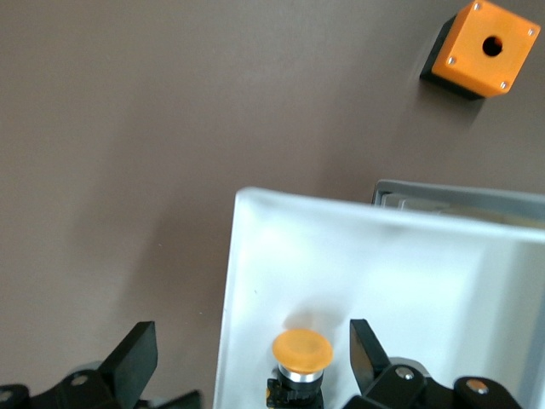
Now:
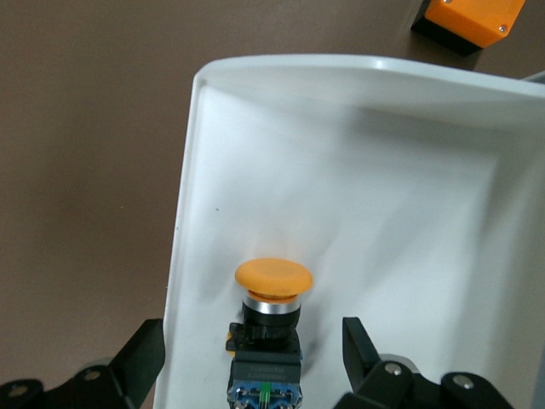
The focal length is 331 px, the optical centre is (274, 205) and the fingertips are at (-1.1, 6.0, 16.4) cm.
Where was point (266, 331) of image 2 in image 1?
[297, 394]
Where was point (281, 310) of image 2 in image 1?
[308, 379]
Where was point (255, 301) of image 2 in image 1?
[287, 370]
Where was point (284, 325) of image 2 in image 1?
[311, 389]
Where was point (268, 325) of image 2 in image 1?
[299, 389]
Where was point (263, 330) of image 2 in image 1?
[295, 393]
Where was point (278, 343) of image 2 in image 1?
[307, 401]
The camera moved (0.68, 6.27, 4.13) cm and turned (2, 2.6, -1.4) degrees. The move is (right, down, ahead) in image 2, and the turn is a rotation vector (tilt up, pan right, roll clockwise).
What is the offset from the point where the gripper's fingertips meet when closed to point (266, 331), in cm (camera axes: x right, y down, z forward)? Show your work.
Match in image 1: (297, 394)
Lens distortion: small
Corrected for the turn = (297, 394) rotated by (-2, -2.6, 1.4) degrees = (277, 410)
Disparity in y = 410 - 331 = 79 px
Pixels from centre = 410 - 205 = 205 px
Depth = (focal length × move down - pixels from centre × move ahead) / disparity = (331 × 6.27 - 205 × 4.13) / 79 = (2075.37 - 846.65) / 79 = 1228.72 / 79 = 15.6 cm
Right of the camera = (x - centre x) × depth / focal length = (266 - 274) × 15.6 / 331 = -0.4 cm
Down from the camera = (y - centre y) × depth / focal length = (331 - 205) × 15.6 / 331 = 5.9 cm
Offset = (right, down, depth) - fingertips = (-0.4, 5.9, 15.6) - (-1.1, 6.0, 16.4) = (0.7, -0.1, -0.8) cm
Between the fingers? yes
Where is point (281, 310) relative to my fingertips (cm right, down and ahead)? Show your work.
Match in image 1: (308, 379)
Lens distortion: small
Corrected for the turn = (308, 379) rotated by (-2, -2.6, 1.4) degrees = (289, 394)
Disparity in y = 394 - 310 = 84 px
Pixels from centre = 394 - 205 = 189 px
Depth = (focal length × move down - pixels from centre × move ahead) / disparity = (331 × 6.27 - 189 × 4.13) / 84 = (2075.37 - 780.57) / 84 = 1294.8 / 84 = 15.4 cm
Right of the camera = (x - centre x) × depth / focal length = (281 - 274) × 15.4 / 331 = 0.3 cm
Down from the camera = (y - centre y) × depth / focal length = (310 - 205) × 15.4 / 331 = 4.9 cm
Offset = (right, down, depth) - fingertips = (0.3, 4.9, 15.4) - (-1.1, 6.0, 16.4) = (1.4, -1.1, -1.0) cm
Between the fingers? maybe
